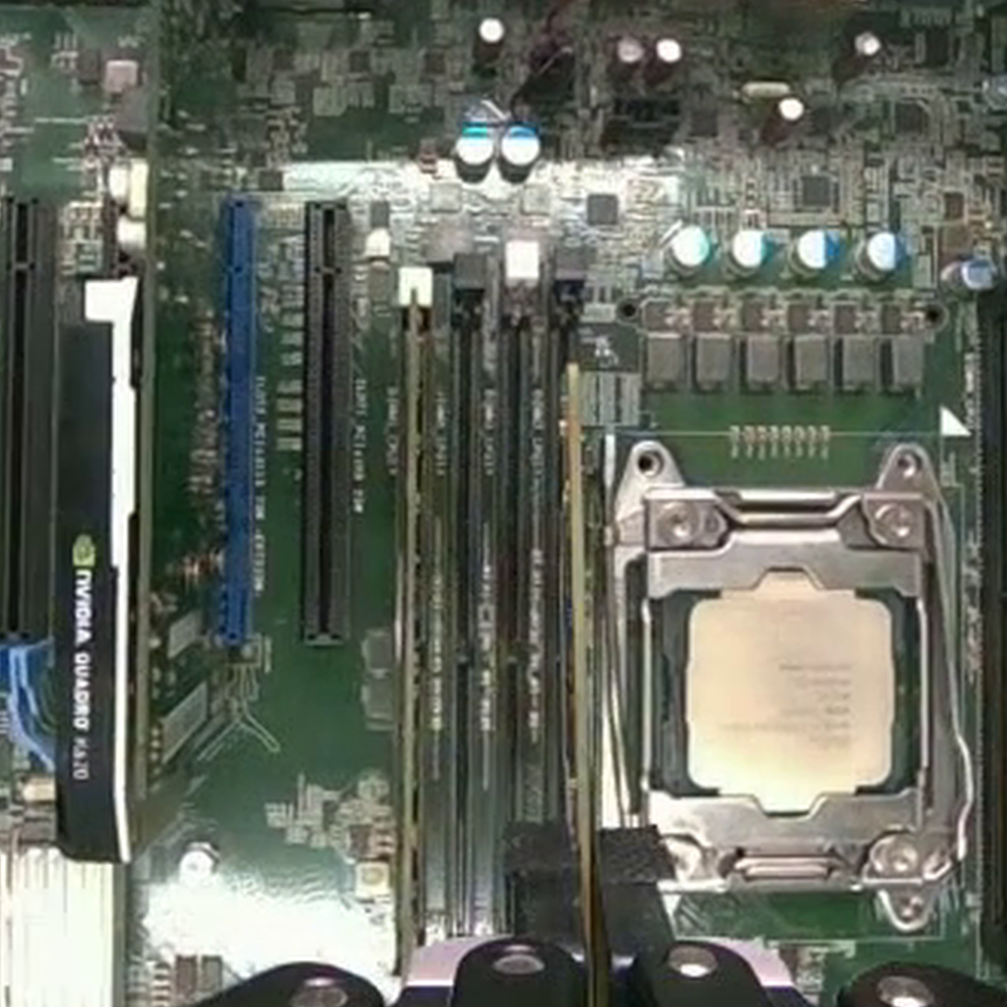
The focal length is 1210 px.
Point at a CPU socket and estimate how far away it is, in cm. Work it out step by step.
Location: (786, 719)
Edges: (784, 888), (789, 489)
Apparent size = sqrt((789 - 784)^2 + (888 - 489)^2) = 399 px
Actual size ≈ 8.3 cm
Depth = focal length * actual size / apparent size = 1210 * 8.3 / 399 = 25.2 cm
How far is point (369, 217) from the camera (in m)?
0.254
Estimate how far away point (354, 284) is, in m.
0.252
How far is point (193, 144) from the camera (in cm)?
20.1
